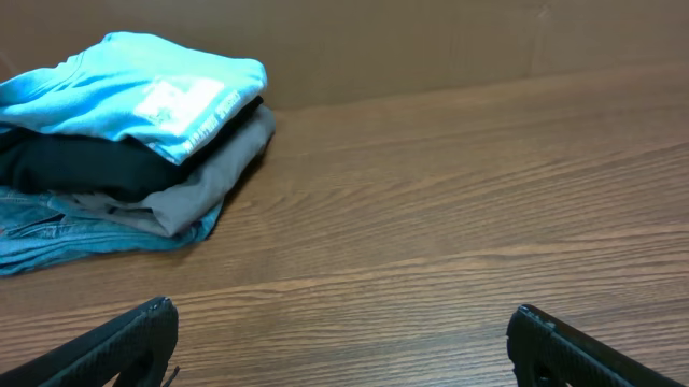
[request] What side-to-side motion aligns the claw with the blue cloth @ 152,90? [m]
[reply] I'd say 0.188 m to the left.
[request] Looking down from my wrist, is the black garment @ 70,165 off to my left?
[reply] Yes.
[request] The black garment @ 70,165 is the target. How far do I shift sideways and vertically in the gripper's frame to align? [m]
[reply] Move 0.249 m to the left and 0.041 m down.
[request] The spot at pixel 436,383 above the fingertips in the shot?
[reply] No.
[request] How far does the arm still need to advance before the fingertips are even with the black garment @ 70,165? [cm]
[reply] 22.1 cm or so.
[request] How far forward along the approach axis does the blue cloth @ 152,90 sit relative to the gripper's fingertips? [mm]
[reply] About 275 mm along the axis.
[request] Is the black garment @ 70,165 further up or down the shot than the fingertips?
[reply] In the shot, the black garment @ 70,165 appears further up.
